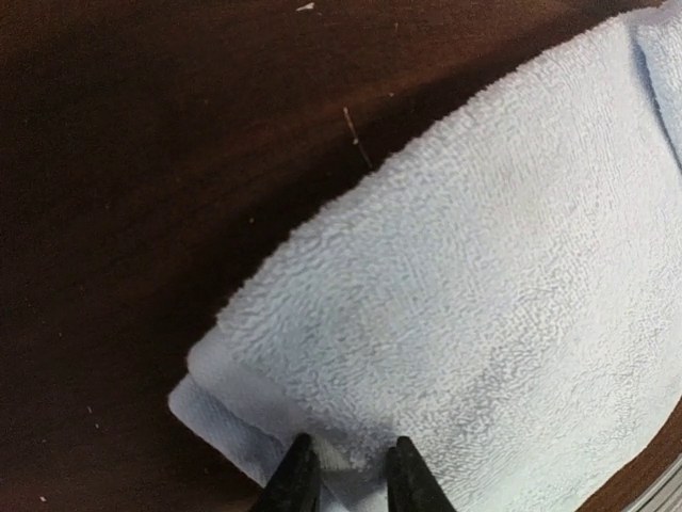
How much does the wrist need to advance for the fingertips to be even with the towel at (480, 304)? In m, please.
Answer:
0.021m
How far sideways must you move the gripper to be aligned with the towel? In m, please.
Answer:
0.036m right
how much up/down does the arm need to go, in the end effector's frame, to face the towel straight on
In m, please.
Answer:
0.037m up
